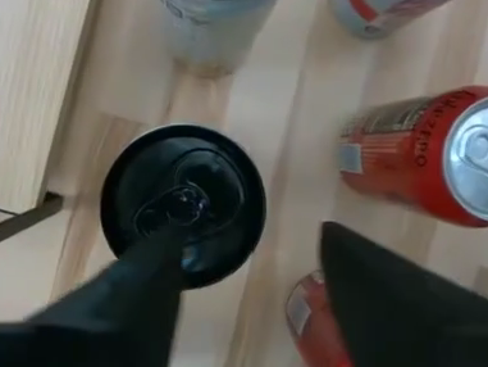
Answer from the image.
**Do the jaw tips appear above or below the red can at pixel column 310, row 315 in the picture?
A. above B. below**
A.

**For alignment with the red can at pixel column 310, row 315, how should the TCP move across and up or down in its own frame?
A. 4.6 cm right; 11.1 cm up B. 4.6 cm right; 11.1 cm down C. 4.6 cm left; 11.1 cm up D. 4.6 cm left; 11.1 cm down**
B.

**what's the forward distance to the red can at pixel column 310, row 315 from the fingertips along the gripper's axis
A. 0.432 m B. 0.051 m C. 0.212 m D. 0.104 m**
D.

